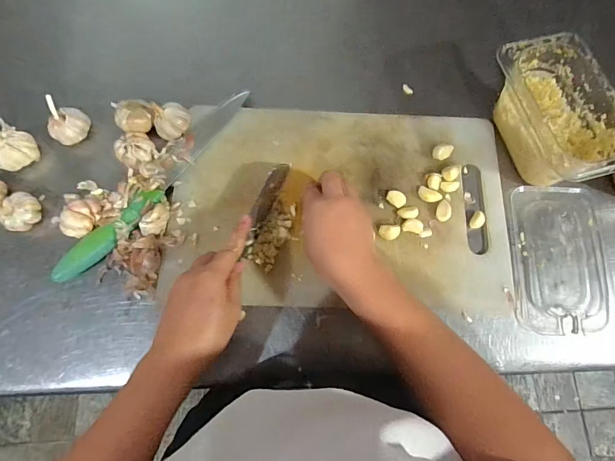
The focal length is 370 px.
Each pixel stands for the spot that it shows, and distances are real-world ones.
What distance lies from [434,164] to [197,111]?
30.9 centimetres

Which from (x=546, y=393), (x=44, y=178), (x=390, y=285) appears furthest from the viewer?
(x=546, y=393)

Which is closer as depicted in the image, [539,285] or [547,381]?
[539,285]

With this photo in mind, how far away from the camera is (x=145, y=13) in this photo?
0.530m

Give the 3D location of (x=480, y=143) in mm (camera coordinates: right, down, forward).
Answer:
(225, -112, 459)

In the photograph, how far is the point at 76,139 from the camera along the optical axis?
1.518 feet

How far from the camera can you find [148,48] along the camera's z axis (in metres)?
0.523

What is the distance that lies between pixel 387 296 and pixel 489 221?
0.661ft

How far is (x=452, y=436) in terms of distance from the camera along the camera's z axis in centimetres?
29.2

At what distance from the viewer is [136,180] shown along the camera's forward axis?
43.7 centimetres

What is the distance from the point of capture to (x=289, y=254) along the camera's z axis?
423 mm

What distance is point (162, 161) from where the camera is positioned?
1.484 ft

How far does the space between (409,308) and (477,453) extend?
0.381ft

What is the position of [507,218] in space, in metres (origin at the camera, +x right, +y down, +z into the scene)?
(0.243, -0.014, 0.432)

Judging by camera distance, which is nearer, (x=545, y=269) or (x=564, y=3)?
(x=545, y=269)

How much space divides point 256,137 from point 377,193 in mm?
168

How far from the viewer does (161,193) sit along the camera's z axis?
1.457 feet

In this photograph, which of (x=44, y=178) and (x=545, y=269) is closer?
(x=545, y=269)

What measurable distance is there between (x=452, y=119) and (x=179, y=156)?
354 millimetres

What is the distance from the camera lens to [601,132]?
38.5 centimetres

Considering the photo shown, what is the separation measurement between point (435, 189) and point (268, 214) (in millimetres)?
203

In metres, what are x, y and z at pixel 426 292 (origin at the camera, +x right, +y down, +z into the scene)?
(0.137, 0.070, 0.415)

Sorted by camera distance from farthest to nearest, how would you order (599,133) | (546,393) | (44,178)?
(546,393) > (44,178) > (599,133)
